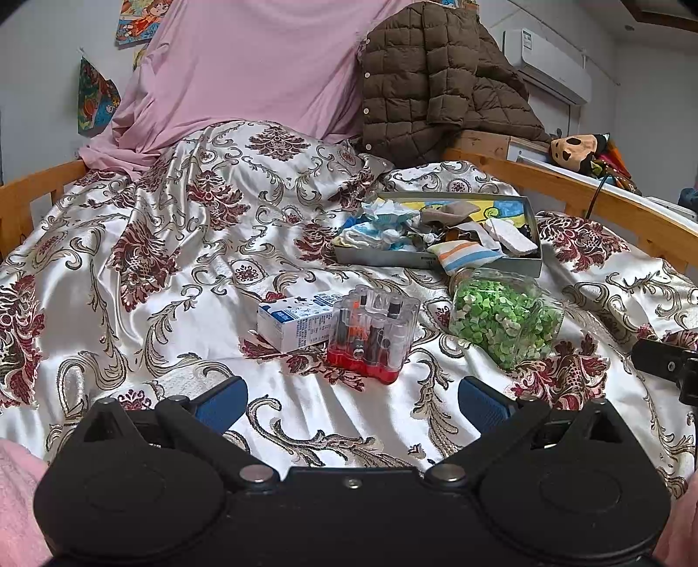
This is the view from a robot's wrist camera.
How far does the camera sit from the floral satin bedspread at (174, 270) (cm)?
Around 42.2cm
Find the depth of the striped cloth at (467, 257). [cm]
Around 45.1cm
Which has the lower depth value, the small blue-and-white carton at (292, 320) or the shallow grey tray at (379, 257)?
The small blue-and-white carton
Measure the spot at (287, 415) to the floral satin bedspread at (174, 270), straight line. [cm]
Around 30.9cm
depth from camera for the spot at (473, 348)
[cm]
Around 35.6cm
